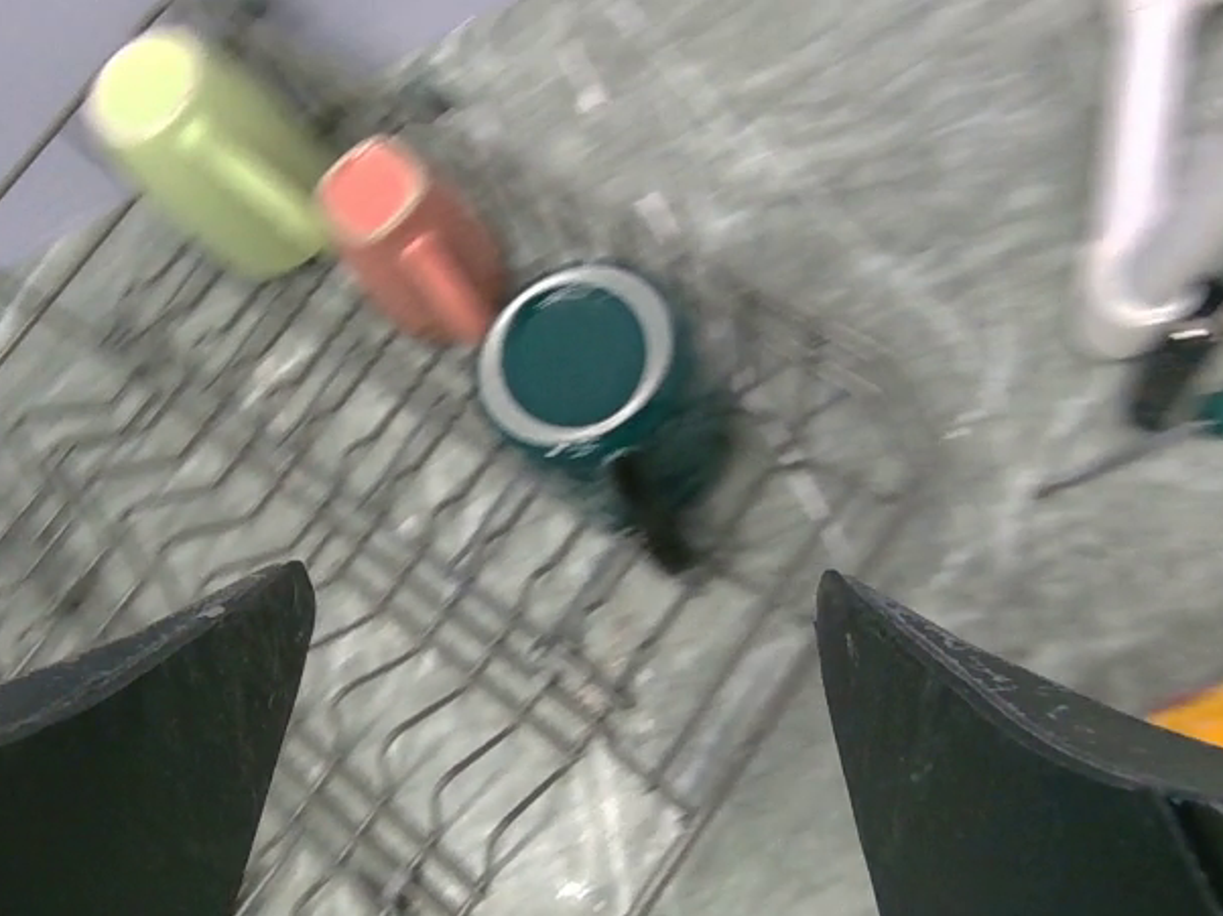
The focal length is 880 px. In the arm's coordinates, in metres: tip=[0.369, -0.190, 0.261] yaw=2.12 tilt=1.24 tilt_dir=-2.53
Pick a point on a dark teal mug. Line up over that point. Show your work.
Dark teal mug: pixel (602, 399)
Where the gripper would land: (688, 716)
Error right in the image ≈ -0.019 m
Error up in the image ≈ 0.102 m
Image right, in the arm's axes = (cos(yaw), sin(yaw)) = (cos(2.12), sin(2.12)) = (-0.522, 0.853)
Image up, in the arm's axes = (-sin(yaw), cos(yaw)) = (-0.853, -0.522)
Move = error right × image right + error up × image up = -0.019 × (-0.522, 0.853) + 0.102 × (-0.853, -0.522) = (-0.077, -0.069) m
New position = tip + move = (0.369, -0.190) + (-0.077, -0.069) = (0.292, -0.259) m
Distance to move = √((-0.077)² + (-0.069)²) = 0.103 m
Lined up before moving (within 0.02 m)? 0.103 ≥ 0.02, so no
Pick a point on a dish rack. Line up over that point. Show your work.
Dish rack: pixel (141, 425)
Where the gripper would land: (688, 716)
Error right in the image ≈ -0.291 m
Error up in the image ≈ 0.155 m
Image right, in the arm's axes = (cos(yaw), sin(yaw)) = (cos(2.12), sin(2.12)) = (-0.522, 0.853)
Image up, in the arm's axes = (-sin(yaw), cos(yaw)) = (-0.853, -0.522)
Move = error right × image right + error up × image up = -0.291 × (-0.522, 0.853) + 0.155 × (-0.853, -0.522) = (0.020, -0.329) m
New position = tip + move = (0.369, -0.190) + (0.020, -0.329) = (0.389, -0.519) m
Distance to move = √(0.020² + (-0.329)²) = 0.330 m
Lined up before moving (within 0.02 m)? 0.330 ≥ 0.02, so no
